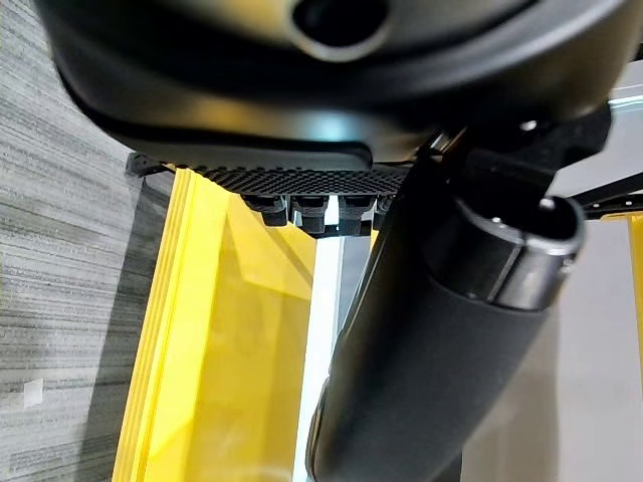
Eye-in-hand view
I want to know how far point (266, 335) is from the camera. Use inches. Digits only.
27
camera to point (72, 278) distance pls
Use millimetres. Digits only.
533
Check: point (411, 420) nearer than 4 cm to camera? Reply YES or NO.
NO.
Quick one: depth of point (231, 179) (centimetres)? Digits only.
9
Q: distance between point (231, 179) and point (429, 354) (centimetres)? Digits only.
7
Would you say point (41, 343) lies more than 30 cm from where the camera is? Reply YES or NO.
YES.
